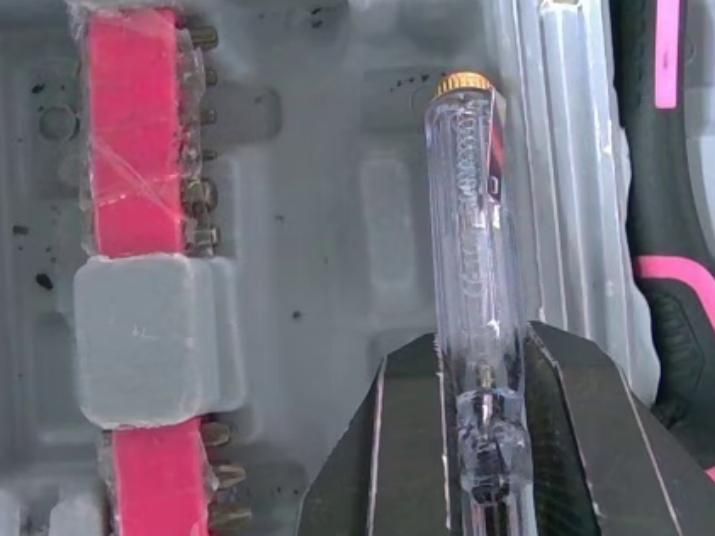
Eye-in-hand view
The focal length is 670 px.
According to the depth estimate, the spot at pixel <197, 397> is 12 cm from the camera.
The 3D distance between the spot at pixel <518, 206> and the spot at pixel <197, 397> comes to 7 cm.
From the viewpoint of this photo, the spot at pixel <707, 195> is 12 cm away.
